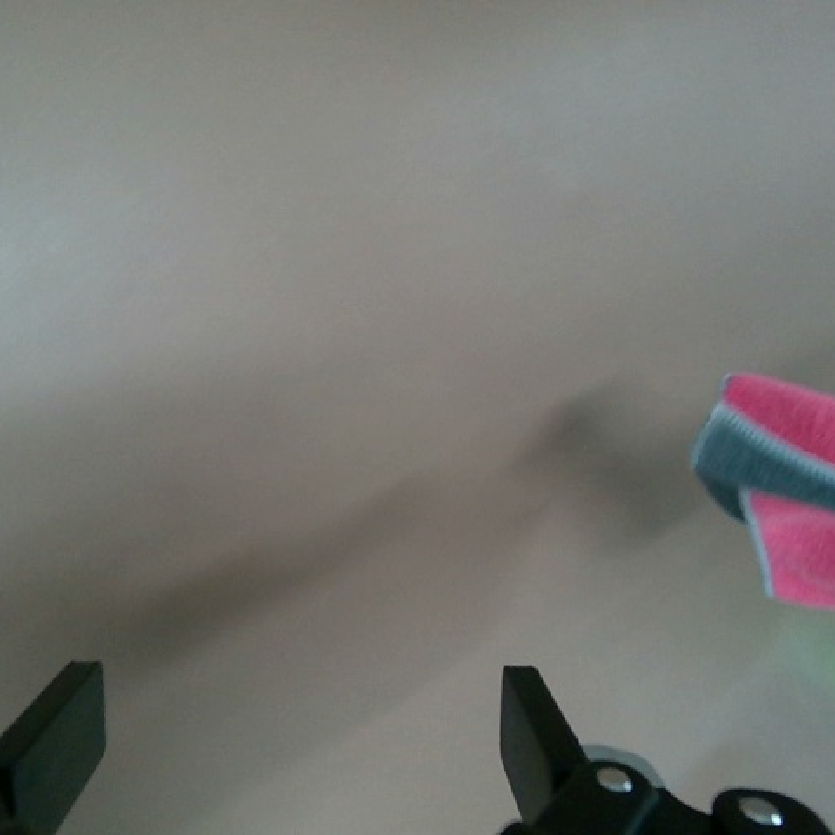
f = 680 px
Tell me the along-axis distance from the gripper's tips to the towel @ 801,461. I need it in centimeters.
12.6 cm
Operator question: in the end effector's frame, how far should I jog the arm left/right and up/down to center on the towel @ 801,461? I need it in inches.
8.0 in to the right, 1.4 in up
